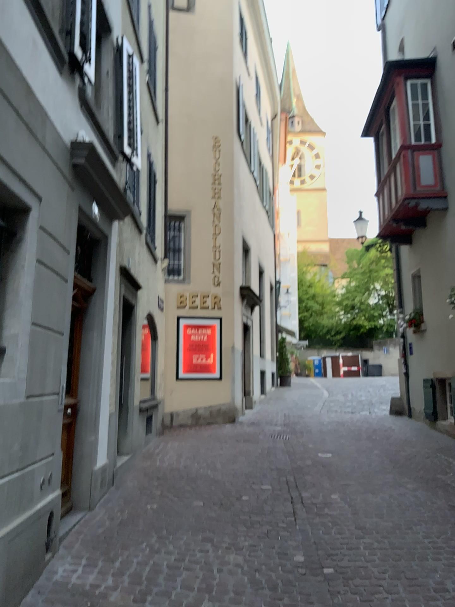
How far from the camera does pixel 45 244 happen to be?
327 cm

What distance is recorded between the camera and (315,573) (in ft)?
11.5

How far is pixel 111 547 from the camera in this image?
12.2ft

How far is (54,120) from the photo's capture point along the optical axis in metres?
3.41

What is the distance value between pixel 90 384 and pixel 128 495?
1145 millimetres

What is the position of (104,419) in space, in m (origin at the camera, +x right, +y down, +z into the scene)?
(-1.20, 1.14, 4.93)

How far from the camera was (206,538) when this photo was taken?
158 inches

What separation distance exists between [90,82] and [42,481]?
3.06 m

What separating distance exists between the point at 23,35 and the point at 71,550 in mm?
3358

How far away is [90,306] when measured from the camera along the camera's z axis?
475 centimetres

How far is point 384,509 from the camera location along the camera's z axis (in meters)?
4.76

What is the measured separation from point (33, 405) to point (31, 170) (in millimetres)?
1405

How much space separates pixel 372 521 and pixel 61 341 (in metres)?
3.07

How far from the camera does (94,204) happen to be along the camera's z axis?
439 cm

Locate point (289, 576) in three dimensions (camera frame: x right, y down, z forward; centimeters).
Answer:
(41, 186, 346)

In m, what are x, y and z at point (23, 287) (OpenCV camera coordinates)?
(-1.17, -0.09, 2.92)

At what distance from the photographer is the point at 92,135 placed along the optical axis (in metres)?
4.30
